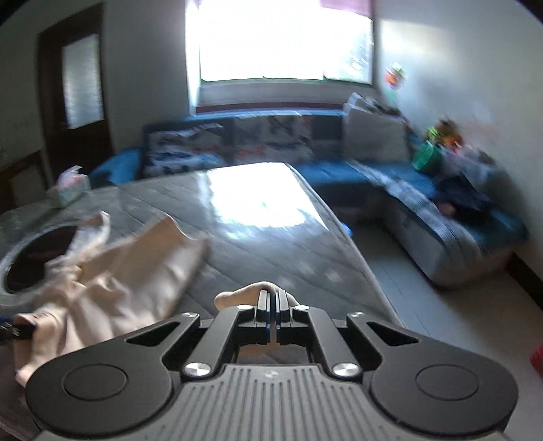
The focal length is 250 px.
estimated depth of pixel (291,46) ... 220.6 centimeters
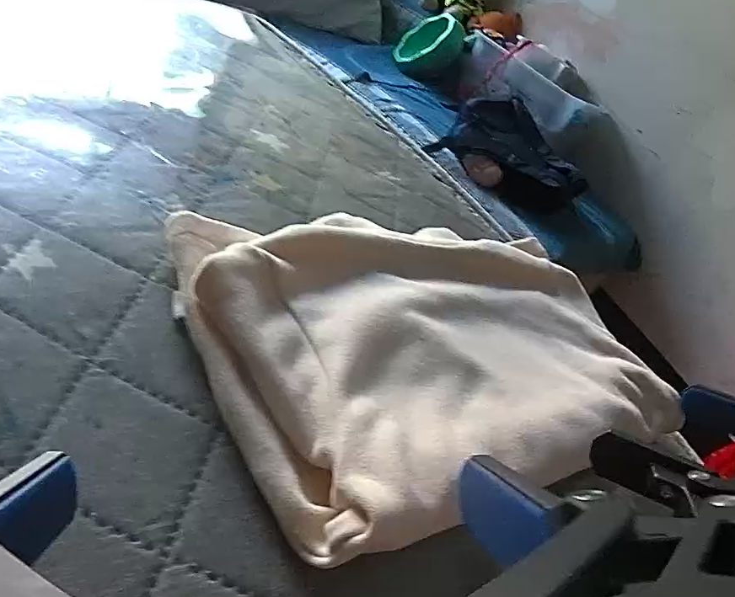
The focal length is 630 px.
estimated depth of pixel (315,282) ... 26.4 centimeters
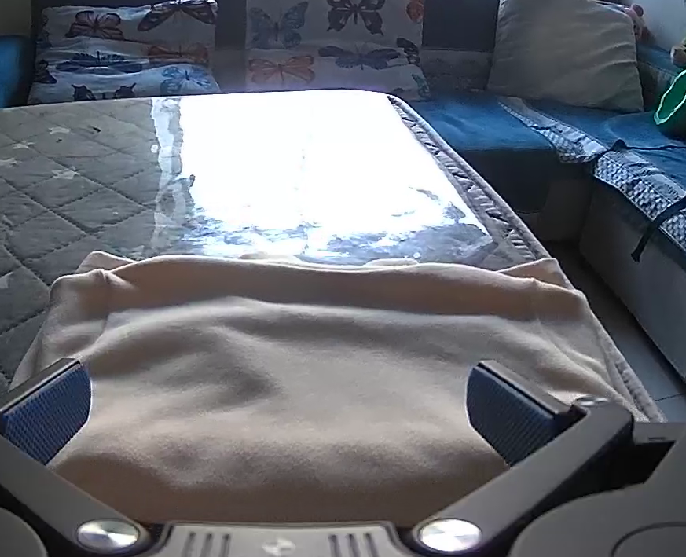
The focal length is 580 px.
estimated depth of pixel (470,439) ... 20.3 centimeters
